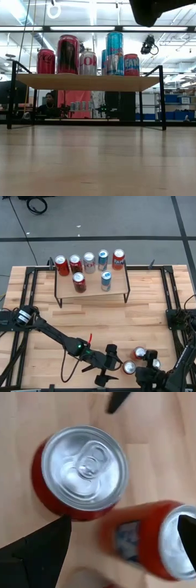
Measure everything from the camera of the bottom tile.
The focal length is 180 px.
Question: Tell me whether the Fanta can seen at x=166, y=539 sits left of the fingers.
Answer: Nope.

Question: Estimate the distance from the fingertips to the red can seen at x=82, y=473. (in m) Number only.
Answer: 0.039

